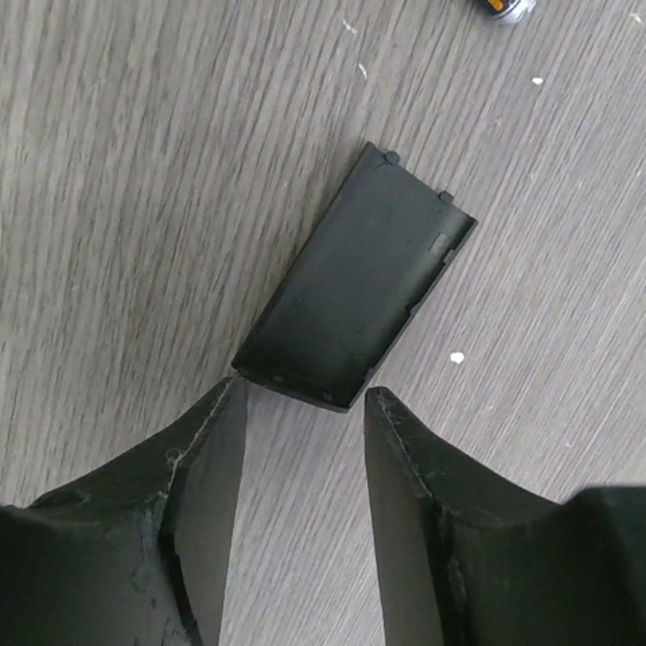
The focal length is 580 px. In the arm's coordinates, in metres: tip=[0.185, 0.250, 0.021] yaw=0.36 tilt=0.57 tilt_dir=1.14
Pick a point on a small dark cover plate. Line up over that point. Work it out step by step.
Small dark cover plate: pixel (392, 232)
Going straight down, the gripper lands at: (292, 377)
Offset right in the image ≈ 0.026 m
Offset up in the image ≈ 0.038 m
Image right, in the arm's axes = (cos(yaw), sin(yaw)) = (cos(0.36), sin(0.36)) = (0.936, 0.352)
Image up, in the arm's axes = (-sin(yaw), cos(yaw)) = (-0.352, 0.936)
Move = offset right · image right + offset up · image up = 0.026 · (0.936, 0.352) + 0.038 · (-0.352, 0.936) = (0.011, 0.045) m
Goal = tip + move = (0.185, 0.250) + (0.011, 0.045) = (0.196, 0.295) m
Length of the move = √(0.011² + 0.045²) = 0.046 m
Lined up already (within 0.02 m)? 0.046 ≥ 0.02, so no
